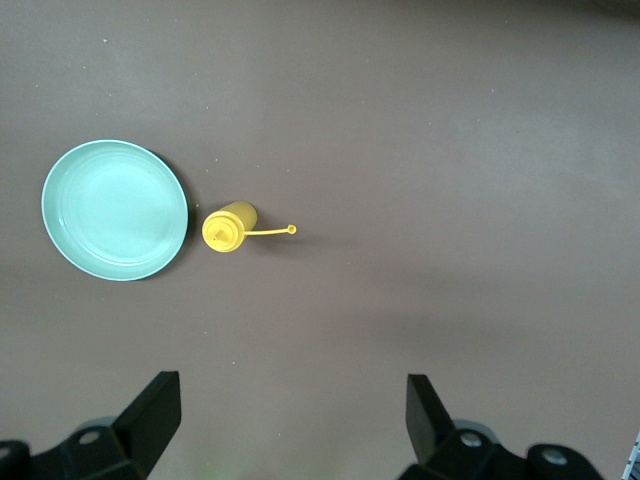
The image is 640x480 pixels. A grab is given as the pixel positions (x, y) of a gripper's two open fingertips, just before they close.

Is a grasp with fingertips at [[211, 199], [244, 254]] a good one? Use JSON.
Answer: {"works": true}

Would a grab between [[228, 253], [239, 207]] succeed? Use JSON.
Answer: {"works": true}

